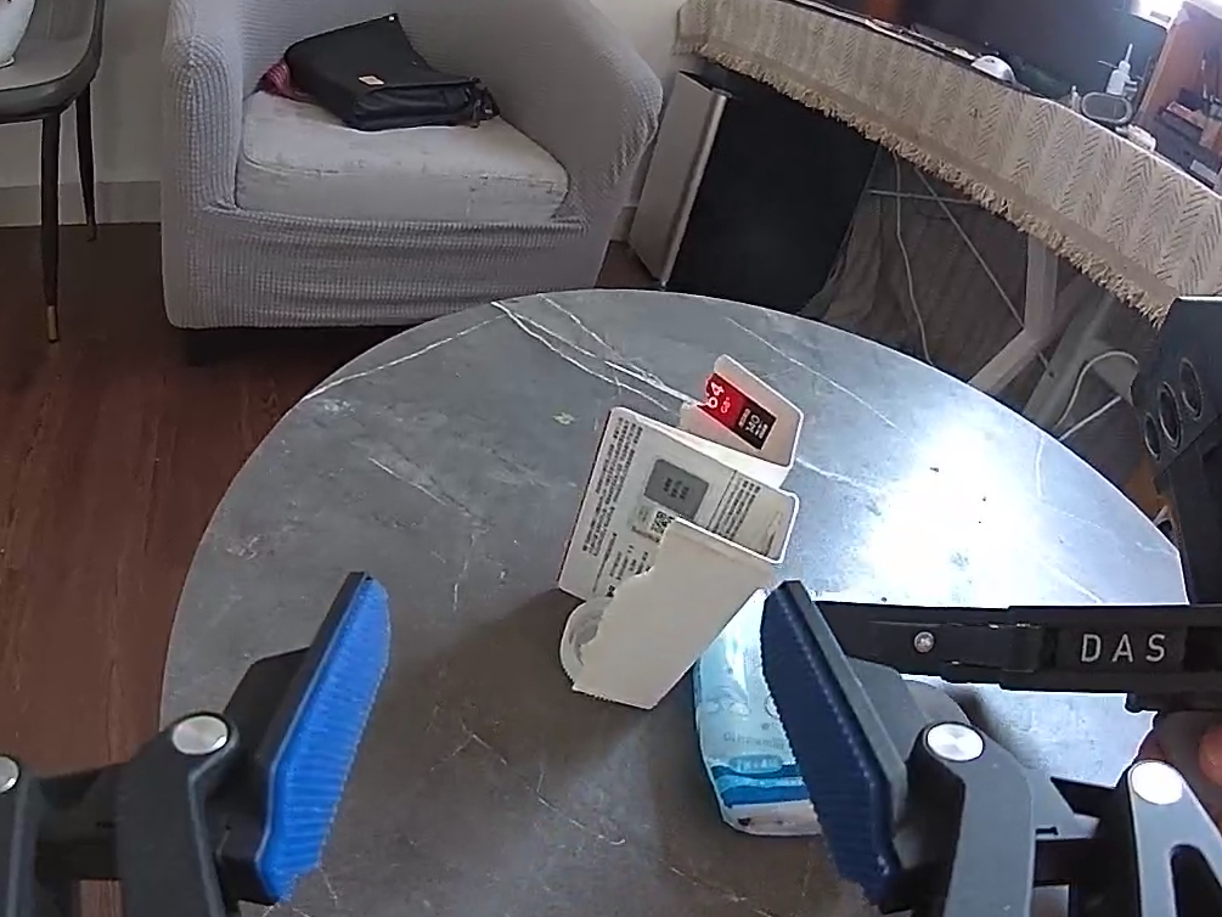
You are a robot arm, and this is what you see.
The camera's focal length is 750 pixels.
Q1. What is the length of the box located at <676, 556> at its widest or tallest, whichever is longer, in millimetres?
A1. I'd say 99 mm.

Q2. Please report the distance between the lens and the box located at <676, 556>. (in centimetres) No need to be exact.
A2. Roughly 15 cm from the viewpoint.

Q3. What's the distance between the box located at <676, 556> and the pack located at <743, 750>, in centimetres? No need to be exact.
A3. ~6 cm

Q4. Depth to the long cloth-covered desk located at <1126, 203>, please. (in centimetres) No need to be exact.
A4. I'd say 72 cm.

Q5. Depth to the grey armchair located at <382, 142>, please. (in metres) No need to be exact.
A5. I'd estimate 1.00 m.

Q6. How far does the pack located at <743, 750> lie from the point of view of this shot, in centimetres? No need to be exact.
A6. 17 cm.

